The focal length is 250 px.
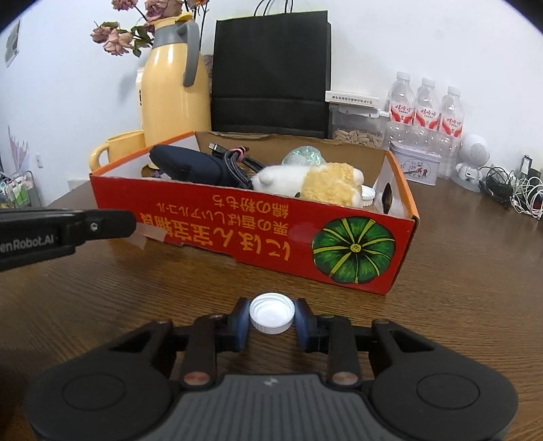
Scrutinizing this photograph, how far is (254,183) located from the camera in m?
0.264

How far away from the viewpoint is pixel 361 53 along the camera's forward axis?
430 millimetres

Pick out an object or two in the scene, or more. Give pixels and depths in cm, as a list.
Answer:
- red cardboard box (238, 231): 19.6 cm
- white bottle cap (272, 312): 15.6 cm
- brown table (458, 271): 21.0 cm

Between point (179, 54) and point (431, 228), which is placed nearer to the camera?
point (431, 228)

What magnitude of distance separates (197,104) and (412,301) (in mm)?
452

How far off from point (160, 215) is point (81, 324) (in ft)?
0.399

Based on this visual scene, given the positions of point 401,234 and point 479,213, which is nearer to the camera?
point 401,234

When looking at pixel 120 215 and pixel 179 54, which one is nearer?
pixel 120 215

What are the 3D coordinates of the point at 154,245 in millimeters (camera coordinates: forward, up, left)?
(239, -1, 120)

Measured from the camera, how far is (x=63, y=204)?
1.127ft

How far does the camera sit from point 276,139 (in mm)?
368

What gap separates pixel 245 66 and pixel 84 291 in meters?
0.503

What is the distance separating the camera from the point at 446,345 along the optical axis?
14.2cm

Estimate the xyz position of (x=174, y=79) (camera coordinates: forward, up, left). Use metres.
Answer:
(0.350, 0.290, 0.172)

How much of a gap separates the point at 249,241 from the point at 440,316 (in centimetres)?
16.9

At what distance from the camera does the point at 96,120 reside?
0.728 m

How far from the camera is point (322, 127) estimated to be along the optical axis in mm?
457

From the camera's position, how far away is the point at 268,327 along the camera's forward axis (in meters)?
0.152
